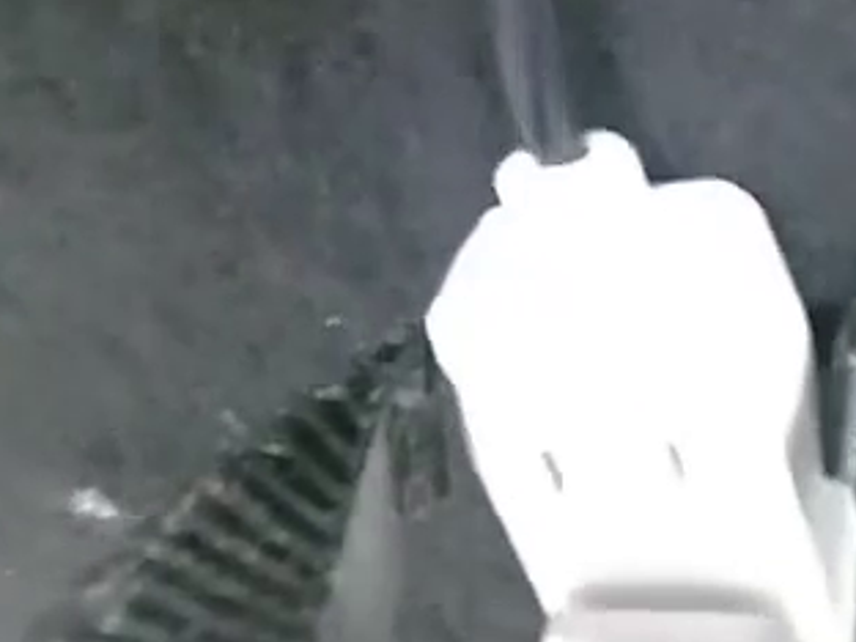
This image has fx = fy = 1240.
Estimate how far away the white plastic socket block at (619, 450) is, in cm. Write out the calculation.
Real size ≈ 3.2 cm
Edge pixels: (491, 496), (812, 383)
Size in pixels = √((812 - 491)² + (496 - 383)²) = 340 px
Depth = focal length × real size / size in pixels = 1240 × 3.2 / 340 = 11.7 cm
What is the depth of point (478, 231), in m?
0.12
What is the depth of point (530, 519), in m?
0.12
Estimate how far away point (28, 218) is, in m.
0.14
